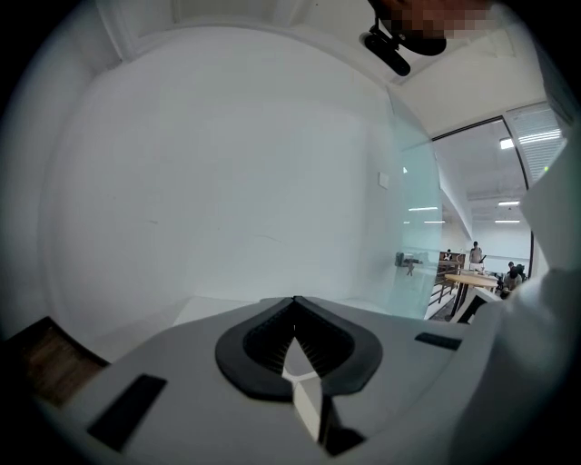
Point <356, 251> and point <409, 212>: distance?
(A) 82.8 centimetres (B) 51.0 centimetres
(B) 51.0 centimetres
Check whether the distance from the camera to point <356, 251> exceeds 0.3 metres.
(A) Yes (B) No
(A) Yes
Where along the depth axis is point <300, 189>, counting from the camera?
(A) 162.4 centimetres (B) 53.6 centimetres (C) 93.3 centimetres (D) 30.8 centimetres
(B) 53.6 centimetres
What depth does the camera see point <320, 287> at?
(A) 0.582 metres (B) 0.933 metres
(A) 0.582 metres
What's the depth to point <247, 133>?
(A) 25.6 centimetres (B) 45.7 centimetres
(B) 45.7 centimetres
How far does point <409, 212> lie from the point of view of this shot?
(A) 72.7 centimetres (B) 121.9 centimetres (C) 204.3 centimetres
(A) 72.7 centimetres
